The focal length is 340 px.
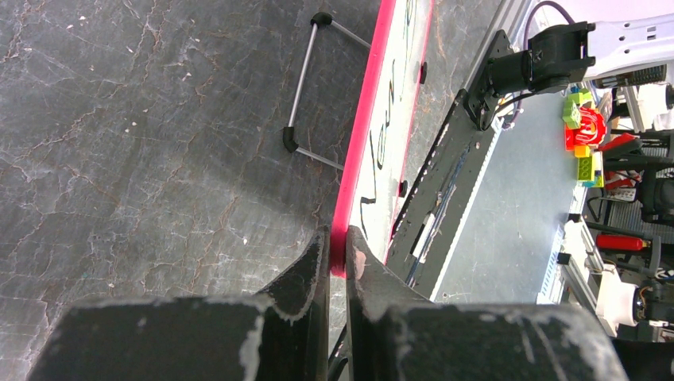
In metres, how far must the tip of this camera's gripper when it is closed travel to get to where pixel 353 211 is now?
0.016

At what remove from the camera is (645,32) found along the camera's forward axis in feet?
1.411

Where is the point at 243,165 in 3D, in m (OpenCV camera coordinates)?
(-0.091, -0.024, 0.315)

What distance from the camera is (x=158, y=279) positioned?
0.271 meters

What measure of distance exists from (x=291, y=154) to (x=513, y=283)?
53.1 cm

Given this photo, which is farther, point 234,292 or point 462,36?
point 462,36

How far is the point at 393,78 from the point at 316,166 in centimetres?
18.9

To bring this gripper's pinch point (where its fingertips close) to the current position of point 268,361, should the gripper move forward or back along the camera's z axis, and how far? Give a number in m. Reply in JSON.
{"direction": "back", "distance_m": 0.107}

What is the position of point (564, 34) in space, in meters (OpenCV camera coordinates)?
(0.309, -0.219, 0.472)

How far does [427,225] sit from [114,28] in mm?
409

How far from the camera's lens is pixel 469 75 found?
0.554 m

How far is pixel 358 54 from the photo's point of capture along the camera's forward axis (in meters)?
0.405

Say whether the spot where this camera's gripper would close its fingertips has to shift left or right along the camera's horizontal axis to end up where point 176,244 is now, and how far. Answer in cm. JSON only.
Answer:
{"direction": "left", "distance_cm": 13.3}

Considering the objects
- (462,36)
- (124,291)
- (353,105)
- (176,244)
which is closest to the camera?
(124,291)

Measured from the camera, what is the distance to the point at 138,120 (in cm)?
26.2

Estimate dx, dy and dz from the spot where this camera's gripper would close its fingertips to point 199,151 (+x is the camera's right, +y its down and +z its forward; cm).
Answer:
(-12.0, -5.3, 14.2)

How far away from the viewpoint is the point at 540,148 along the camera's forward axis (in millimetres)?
741

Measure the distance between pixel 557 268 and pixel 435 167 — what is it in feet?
1.707

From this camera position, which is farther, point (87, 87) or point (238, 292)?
point (238, 292)

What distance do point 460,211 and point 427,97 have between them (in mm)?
185

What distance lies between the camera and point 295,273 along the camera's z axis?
9.5 cm

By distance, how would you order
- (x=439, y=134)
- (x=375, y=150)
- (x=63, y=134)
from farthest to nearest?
(x=439, y=134), (x=63, y=134), (x=375, y=150)

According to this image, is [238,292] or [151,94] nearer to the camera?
[151,94]

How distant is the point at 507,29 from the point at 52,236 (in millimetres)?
729

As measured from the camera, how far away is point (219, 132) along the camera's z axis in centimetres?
30.2

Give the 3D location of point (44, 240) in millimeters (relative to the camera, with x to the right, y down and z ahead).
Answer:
(-200, 33, 227)

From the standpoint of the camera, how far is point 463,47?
0.552m
